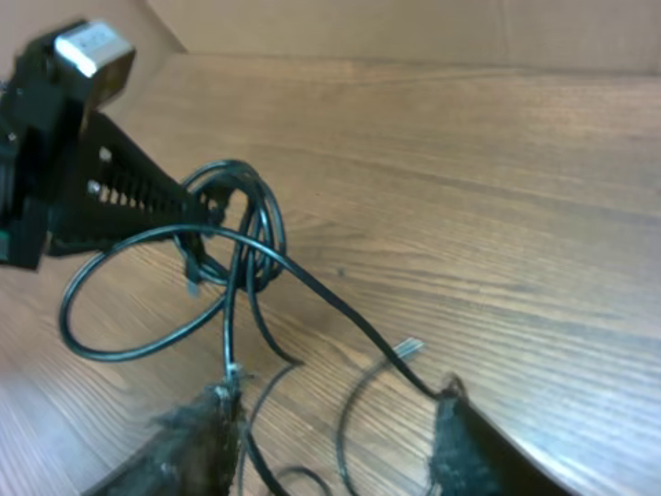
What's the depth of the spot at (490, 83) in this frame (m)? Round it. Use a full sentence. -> The range from the camera to the spot at (490, 83) is 0.52 m.
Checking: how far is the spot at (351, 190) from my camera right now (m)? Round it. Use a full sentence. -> From the viewpoint of this photo, the spot at (351, 190) is 0.54 m away.
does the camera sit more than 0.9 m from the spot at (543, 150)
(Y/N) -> N
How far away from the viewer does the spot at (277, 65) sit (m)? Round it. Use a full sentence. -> The camera is separated from the spot at (277, 65) by 0.75 m.
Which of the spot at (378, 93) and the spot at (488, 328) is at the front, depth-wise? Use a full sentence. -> From the camera's viewpoint, the closer of the spot at (378, 93) and the spot at (488, 328) is the spot at (488, 328).
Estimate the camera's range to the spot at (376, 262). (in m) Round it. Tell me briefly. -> The scene depth at the spot at (376, 262) is 0.48 m.
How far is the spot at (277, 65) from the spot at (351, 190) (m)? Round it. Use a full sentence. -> The spot at (351, 190) lies at a distance from the spot at (277, 65) of about 0.33 m.
